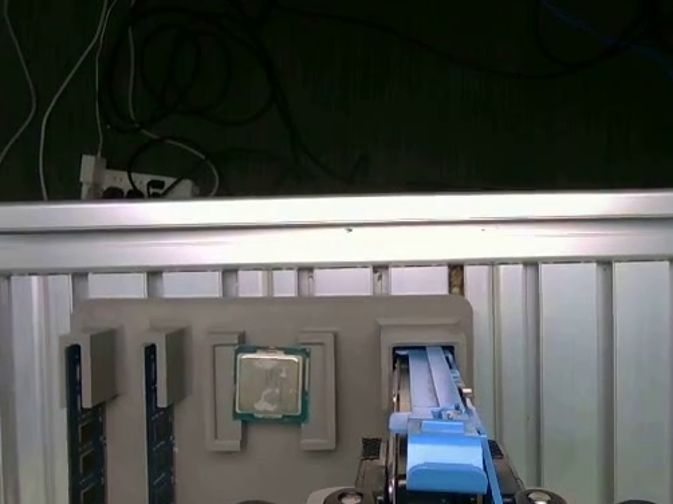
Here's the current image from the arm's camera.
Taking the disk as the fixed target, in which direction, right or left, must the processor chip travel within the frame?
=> Right
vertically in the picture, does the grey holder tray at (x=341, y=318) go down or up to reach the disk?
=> Down
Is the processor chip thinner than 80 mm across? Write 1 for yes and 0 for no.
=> 1
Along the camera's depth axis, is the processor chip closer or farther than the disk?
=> Farther
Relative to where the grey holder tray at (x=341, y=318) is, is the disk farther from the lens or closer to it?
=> Closer
